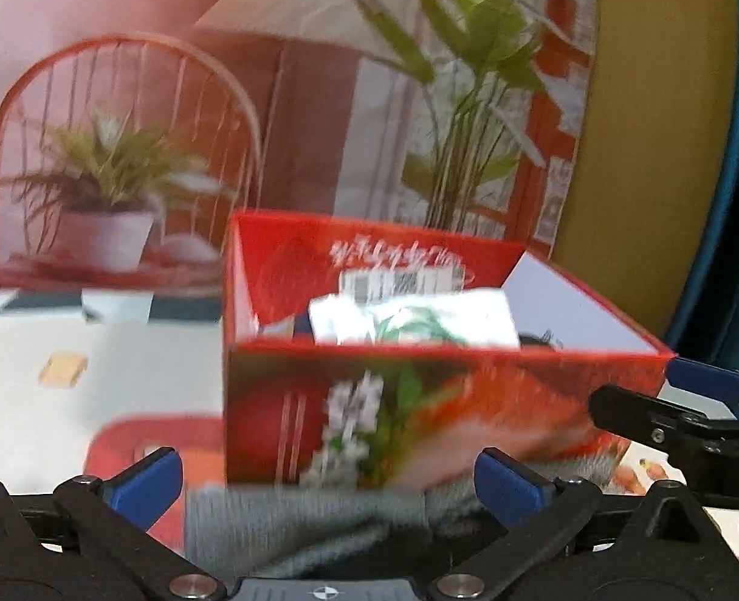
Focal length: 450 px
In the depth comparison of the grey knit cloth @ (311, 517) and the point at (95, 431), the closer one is the grey knit cloth @ (311, 517).
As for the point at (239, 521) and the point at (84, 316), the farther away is the point at (84, 316).
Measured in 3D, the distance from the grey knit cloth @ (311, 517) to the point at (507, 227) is 59 cm.
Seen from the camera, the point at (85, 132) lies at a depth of 47 cm.
